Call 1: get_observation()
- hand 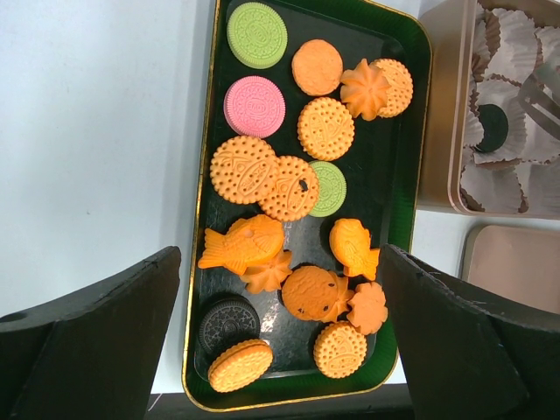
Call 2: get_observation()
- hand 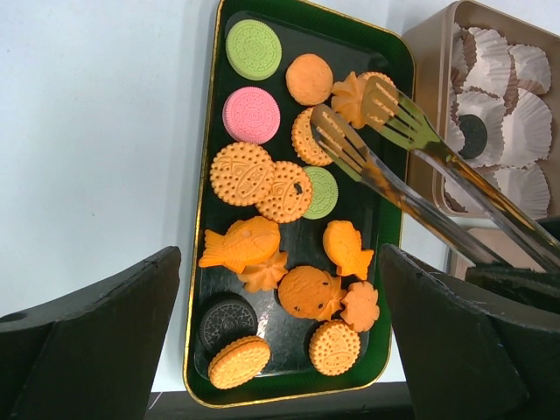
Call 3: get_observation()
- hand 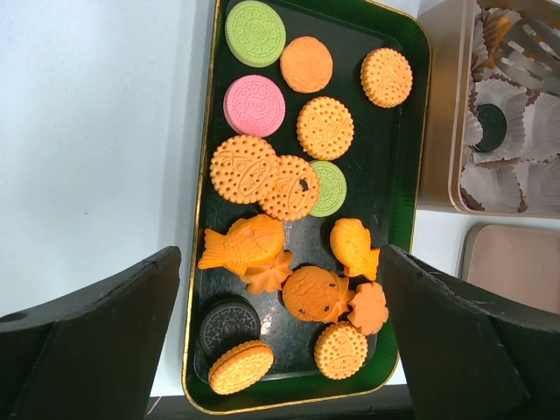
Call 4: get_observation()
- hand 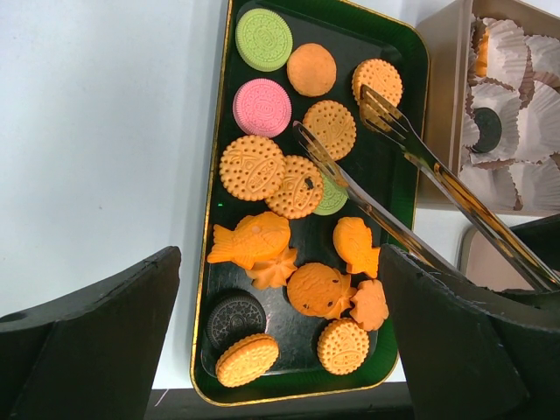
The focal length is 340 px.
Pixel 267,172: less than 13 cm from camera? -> No.
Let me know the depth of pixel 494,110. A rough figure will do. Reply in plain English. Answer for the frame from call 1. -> Roughly 33 cm from the viewpoint.
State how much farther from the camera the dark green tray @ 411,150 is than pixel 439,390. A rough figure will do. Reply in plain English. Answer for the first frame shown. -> The dark green tray @ 411,150 is farther by 20 cm.
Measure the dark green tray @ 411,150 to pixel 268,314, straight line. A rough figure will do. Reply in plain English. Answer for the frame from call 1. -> approx 18 cm
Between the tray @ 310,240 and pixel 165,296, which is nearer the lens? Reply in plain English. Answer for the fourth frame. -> Closer: pixel 165,296
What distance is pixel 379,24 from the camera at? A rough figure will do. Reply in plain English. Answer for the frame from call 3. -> 28 cm.
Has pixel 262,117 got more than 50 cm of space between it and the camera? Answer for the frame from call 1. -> No.
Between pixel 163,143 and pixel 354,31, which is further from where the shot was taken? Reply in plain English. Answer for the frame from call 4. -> Probably pixel 354,31.
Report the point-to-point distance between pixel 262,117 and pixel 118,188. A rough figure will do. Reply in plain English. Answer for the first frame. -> About 11 cm, straight-line.
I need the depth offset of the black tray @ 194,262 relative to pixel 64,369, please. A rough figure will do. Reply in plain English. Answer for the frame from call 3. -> Something like 15 cm.
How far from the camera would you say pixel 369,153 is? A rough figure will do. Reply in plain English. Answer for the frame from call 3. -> 29 cm from the camera.
